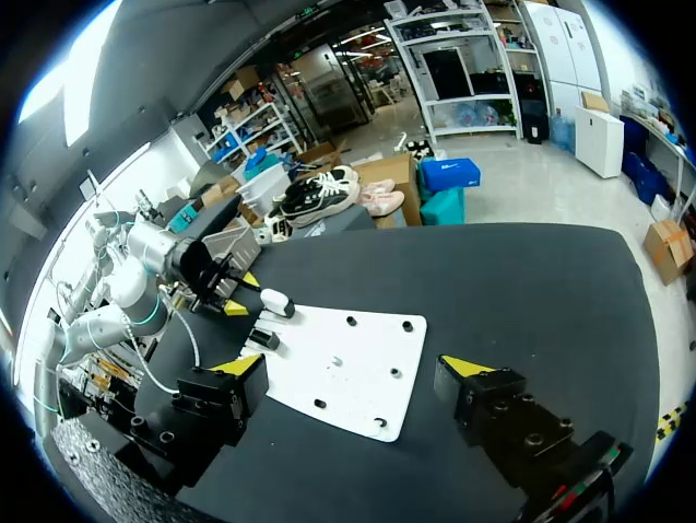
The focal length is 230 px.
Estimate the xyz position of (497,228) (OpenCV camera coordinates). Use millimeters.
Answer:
(249, -59, 325)

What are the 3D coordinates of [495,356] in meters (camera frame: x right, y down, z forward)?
(0.165, 0.104, 0.204)

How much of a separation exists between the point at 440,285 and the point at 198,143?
5731mm

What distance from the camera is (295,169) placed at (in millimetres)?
2697

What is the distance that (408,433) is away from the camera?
188 millimetres

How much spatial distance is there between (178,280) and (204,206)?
2357 millimetres

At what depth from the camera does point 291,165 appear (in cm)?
282.3

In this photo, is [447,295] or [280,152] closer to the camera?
[447,295]

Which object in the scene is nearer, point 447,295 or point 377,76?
point 447,295

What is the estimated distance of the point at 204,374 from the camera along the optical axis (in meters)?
0.07

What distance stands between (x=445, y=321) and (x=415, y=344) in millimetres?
49

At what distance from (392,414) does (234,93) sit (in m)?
4.36

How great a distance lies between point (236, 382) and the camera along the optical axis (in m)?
0.07

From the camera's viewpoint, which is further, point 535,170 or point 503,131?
point 503,131

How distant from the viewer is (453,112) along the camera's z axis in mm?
2263

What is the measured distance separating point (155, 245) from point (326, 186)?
23.80 inches

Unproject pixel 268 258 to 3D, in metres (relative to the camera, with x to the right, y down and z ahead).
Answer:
(-0.203, -0.008, 0.564)

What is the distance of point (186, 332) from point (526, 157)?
9.328 feet

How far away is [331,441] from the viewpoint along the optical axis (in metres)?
0.21

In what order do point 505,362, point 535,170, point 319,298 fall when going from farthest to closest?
point 535,170
point 319,298
point 505,362

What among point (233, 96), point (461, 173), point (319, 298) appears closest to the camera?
point (319, 298)

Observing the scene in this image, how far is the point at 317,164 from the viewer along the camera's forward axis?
2.69 metres

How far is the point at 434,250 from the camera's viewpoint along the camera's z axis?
0.35 m
